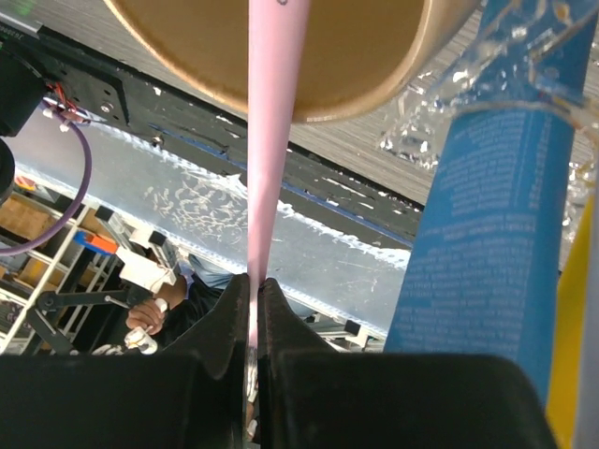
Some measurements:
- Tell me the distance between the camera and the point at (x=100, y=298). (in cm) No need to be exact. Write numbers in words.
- ninety-eight centimetres
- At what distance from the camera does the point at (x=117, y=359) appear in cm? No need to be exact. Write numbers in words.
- three centimetres
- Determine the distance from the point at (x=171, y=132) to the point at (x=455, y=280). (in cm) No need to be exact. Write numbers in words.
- thirty-two centimetres
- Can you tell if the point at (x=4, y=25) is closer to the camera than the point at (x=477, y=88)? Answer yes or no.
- no
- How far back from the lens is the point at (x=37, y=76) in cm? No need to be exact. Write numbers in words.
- thirty-two centimetres
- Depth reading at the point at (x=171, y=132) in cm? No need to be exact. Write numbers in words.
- thirty-seven centimetres
